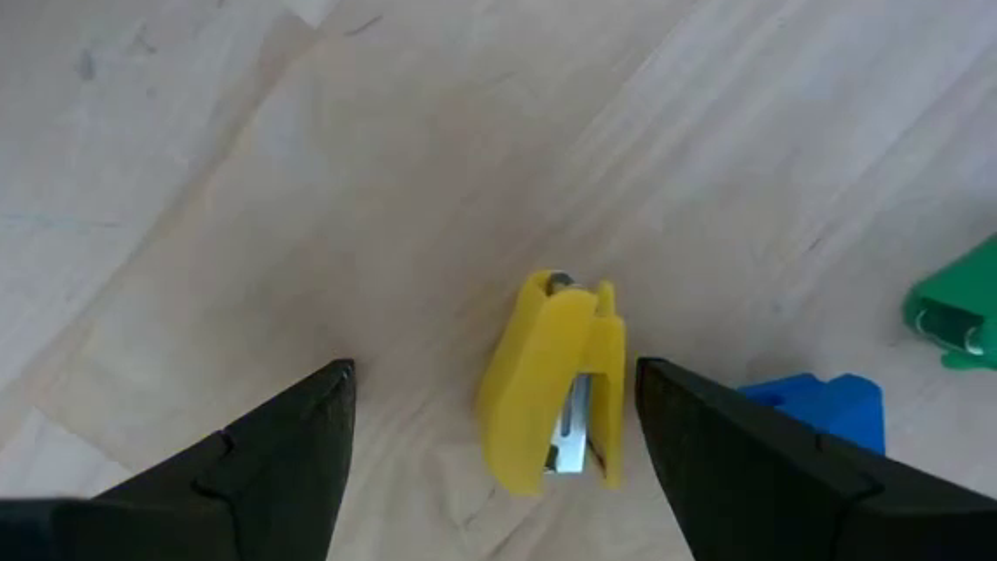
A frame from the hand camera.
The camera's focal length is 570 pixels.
required jaw opening for the small yellow staple remover @ column 553, row 387 ... 2.6 cm
line length the blue remover @ column 825, row 403 to the small yellow staple remover @ column 553, row 387 ... 5.4 cm
